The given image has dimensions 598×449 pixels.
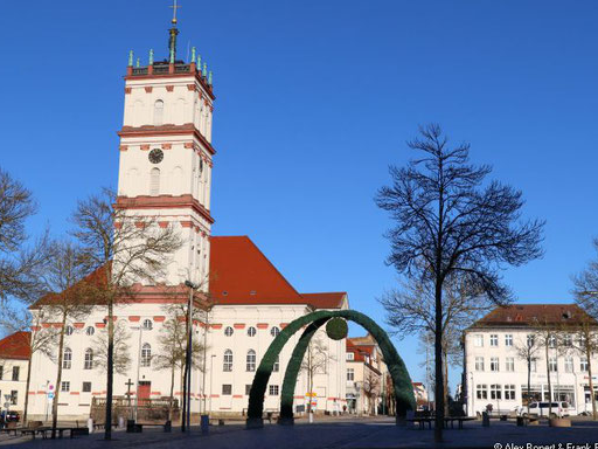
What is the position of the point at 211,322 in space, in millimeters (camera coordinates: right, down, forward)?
(-8952, 10031, 79119)

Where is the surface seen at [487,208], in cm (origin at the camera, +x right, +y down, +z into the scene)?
(668, -56, 2750)

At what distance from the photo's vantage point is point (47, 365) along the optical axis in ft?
252

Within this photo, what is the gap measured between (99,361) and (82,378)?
694 cm

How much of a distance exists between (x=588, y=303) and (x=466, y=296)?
798 centimetres

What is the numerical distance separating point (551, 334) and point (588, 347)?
1163cm

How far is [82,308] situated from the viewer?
4303 centimetres

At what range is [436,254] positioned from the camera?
28145 millimetres

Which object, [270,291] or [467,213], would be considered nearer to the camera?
[467,213]

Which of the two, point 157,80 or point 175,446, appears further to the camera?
point 157,80

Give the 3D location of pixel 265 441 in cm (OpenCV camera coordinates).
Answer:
(-129, 840, 2988)

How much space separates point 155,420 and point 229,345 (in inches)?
736

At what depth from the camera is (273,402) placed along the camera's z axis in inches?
2988

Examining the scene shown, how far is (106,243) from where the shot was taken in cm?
3654

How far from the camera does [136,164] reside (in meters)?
74.3

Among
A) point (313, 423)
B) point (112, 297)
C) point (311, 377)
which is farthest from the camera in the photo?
point (311, 377)

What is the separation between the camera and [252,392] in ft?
141

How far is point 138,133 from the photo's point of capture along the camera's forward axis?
243ft

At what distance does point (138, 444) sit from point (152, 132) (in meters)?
47.8

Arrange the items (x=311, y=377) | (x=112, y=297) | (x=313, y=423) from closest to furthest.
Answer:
(x=112, y=297)
(x=313, y=423)
(x=311, y=377)

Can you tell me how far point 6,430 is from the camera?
4320cm

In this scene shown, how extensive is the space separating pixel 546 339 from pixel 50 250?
159 feet
